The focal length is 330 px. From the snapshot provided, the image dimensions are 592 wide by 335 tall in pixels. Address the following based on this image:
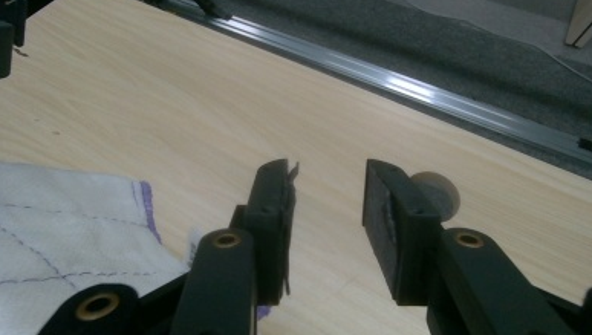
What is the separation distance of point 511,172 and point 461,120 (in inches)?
34.18

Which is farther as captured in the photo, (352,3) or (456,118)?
(352,3)

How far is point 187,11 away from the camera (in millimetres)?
1408

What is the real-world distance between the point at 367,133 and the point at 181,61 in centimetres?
23.3

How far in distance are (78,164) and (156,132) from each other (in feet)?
0.264

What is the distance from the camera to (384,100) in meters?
0.349

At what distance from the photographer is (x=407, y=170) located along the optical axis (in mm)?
308

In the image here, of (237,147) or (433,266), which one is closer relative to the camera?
(433,266)

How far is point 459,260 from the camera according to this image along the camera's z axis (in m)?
0.060

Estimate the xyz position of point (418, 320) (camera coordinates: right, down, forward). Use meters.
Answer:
(0.091, 0.114, 0.247)

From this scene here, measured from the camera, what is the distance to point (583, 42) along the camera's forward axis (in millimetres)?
1184

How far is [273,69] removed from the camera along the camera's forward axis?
37.6 cm

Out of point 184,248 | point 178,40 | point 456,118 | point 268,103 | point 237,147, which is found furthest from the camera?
point 456,118

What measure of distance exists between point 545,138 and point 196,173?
1129 mm

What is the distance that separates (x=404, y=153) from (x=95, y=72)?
0.359m

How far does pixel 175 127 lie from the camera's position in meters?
0.343

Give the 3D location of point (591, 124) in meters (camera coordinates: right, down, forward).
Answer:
(0.942, -0.137, 1.052)

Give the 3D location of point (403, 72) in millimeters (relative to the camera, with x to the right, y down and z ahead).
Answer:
(389, -344, 1199)

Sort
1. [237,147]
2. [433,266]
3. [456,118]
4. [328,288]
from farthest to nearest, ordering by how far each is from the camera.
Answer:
[456,118] > [237,147] > [328,288] > [433,266]

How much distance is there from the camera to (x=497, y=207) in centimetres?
28.7

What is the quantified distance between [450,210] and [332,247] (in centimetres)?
10.8

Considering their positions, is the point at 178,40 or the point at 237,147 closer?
the point at 237,147

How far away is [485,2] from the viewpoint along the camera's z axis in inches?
53.58
